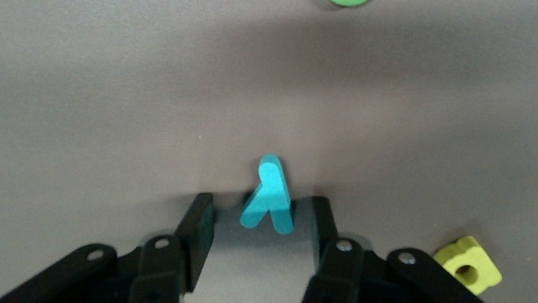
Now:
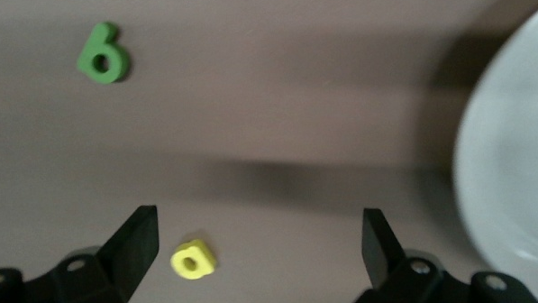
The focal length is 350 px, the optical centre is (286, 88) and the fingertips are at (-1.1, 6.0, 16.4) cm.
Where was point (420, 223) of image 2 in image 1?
out of view
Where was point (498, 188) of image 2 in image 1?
out of view
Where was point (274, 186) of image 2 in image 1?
out of view
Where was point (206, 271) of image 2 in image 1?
[490, 282]
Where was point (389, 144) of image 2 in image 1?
out of view
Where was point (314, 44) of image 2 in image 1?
out of view
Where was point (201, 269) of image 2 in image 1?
[483, 279]
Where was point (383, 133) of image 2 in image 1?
out of view
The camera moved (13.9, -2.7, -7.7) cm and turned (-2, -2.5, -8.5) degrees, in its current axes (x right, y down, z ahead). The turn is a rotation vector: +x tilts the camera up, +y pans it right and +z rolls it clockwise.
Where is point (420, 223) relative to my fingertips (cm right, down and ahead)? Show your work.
In image 1: out of view, so can't triangulate
Depth by eye ≈ 21.2 cm
Right of the camera = (x − centre x) × depth / focal length = (420 − 286) × 21.2 / 350 = 8.1 cm
Down from the camera = (y − centre y) × depth / focal length = (223 − 88) × 21.2 / 350 = 8.2 cm
From the fingertips = (right, down, depth) − fingertips = (8.1, 8.2, 21.2) − (-1.1, 6.0, 16.4) = (9.2, 2.2, 4.8) cm
If I closed now, would that point be between the fingertips? no
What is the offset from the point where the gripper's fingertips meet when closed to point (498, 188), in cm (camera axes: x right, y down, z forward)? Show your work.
In image 1: out of view, so can't triangulate
Depth by eye ≈ 19.1 cm
Right of the camera ≈ 11.8 cm
Down from the camera ≈ 5.5 cm
From the fingertips = (right, down, depth) − fingertips = (11.8, 5.5, 19.1) − (-1.1, 6.0, 16.4) = (12.9, -0.5, 2.7) cm
If I closed now, would that point be between the fingertips? no
